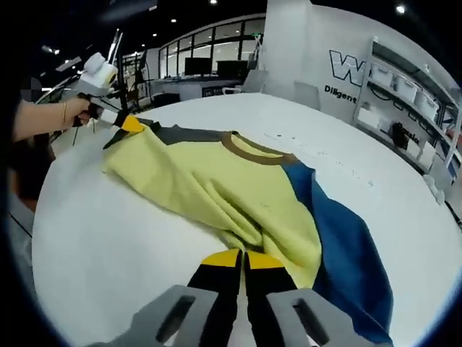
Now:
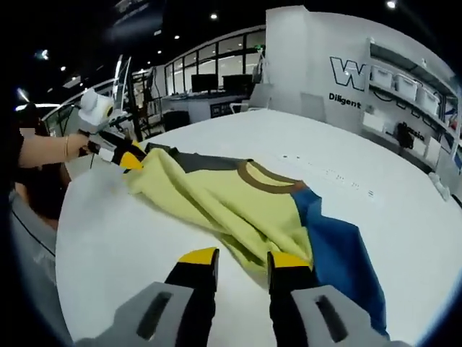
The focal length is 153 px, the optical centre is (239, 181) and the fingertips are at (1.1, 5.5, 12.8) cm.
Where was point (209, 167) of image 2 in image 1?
[191, 139]
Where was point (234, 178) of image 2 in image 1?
[218, 149]
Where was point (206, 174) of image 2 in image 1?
[187, 146]
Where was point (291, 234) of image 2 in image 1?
[286, 217]
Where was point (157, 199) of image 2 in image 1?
[132, 177]
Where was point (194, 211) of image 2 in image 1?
[172, 191]
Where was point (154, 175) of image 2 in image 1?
[131, 150]
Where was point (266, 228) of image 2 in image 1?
[256, 212]
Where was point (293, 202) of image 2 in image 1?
[285, 174]
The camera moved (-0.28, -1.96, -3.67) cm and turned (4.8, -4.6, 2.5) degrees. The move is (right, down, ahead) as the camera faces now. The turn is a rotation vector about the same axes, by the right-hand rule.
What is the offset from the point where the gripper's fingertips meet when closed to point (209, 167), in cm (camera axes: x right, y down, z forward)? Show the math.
Match in image 1: (191, 139)
Lens distortion: too large to triangulate
Estimated depth ≈ 31.7 cm
Right of the camera ≈ -6.4 cm
Down from the camera ≈ -3.0 cm
From the fingertips = (right, down, depth) − fingertips = (-6.4, -3.0, 31.7) − (1.1, 5.5, 12.8) = (-7.5, -8.5, 18.9) cm
Between the fingers? no
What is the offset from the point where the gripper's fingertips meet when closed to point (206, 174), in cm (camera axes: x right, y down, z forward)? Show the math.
Match in image 1: (187, 146)
Lens distortion: too large to triangulate
Estimated depth ≈ 29.3 cm
Right of the camera ≈ -6.6 cm
Down from the camera ≈ -1.3 cm
From the fingertips = (right, down, depth) − fingertips = (-6.6, -1.3, 29.3) − (1.1, 5.5, 12.8) = (-7.7, -6.8, 16.5) cm
Between the fingers? no
